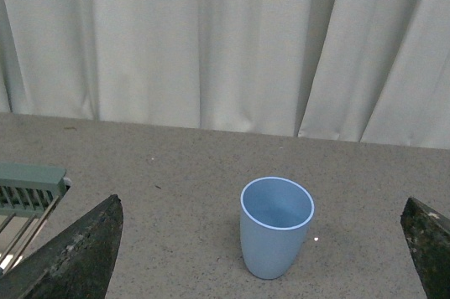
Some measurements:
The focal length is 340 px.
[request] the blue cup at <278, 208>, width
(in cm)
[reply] 7.2 cm
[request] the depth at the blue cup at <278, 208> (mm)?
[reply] 409 mm
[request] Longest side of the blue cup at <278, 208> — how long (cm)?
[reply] 11.6 cm
